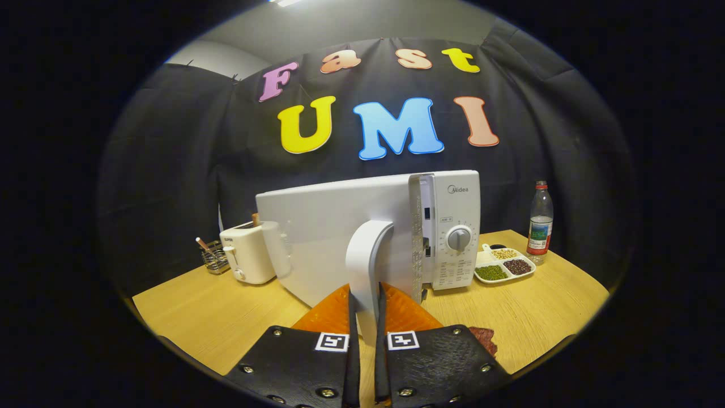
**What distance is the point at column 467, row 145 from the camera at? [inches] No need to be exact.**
25

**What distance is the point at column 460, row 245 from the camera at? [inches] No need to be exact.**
10

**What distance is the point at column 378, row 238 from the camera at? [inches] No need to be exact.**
5

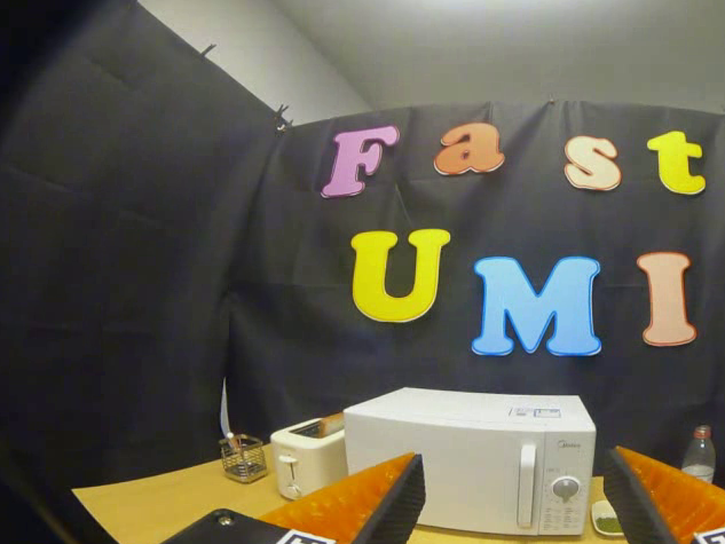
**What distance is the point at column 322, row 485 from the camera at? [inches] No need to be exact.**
23

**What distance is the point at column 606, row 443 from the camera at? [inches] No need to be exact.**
27

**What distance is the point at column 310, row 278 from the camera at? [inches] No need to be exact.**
47

